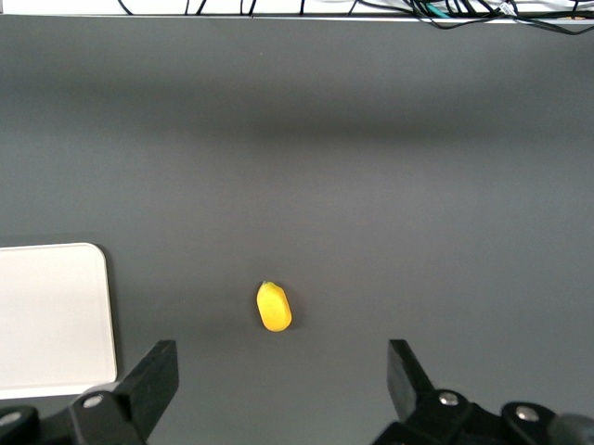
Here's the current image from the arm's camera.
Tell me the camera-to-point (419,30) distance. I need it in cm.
58.7 cm.

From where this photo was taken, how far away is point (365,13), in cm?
58.7 cm.

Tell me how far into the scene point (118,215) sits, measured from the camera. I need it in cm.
60.6 cm.

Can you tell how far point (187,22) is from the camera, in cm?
58.3 cm.

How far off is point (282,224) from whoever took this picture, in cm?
60.8 cm.

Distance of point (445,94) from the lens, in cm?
59.3 cm.

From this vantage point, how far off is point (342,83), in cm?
59.1 cm.

